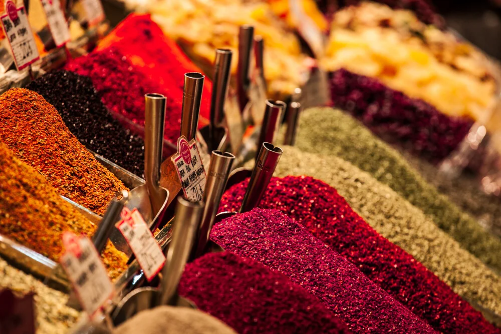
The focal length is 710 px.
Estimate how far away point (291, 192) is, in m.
0.97
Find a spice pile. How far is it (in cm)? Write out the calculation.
Pixel: (90, 118)
Edges: (44, 74), (144, 171)
Span in the image = sqrt((144 - 44)^2 + (171 - 74)^2) = 139 px
True span: about 20.0 cm
Distance from the camera = focal length * true span / span in the image = 710 * 20.0 / 139 = 102.2 cm
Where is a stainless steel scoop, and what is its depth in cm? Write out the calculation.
Pixel: (170, 268)
Edges: (116, 325), (202, 203)
Span in the image = sqrt((202 - 116)^2 + (325 - 203)^2) = 149 px
True span: about 15.6 cm
Distance from the camera = focal length * true span / span in the image = 710 * 15.6 / 149 = 74.3 cm
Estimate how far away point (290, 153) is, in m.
1.13
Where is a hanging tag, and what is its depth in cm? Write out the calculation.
Pixel: (85, 273)
Edges: (69, 232), (99, 309)
Span in the image = sqrt((99 - 69)^2 + (309 - 232)^2) = 83 px
True span: about 8.2 cm
Distance from the camera = focal length * true span / span in the image = 710 * 8.2 / 83 = 70.1 cm
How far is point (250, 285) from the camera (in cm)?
77.8
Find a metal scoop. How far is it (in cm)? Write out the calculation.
Pixel: (152, 160)
Edges: (130, 255), (161, 94)
Span in the image = sqrt((161 - 130)^2 + (255 - 94)^2) = 164 px
True span: about 20.2 cm
Distance from the camera = focal length * true span / span in the image = 710 * 20.2 / 164 = 87.5 cm
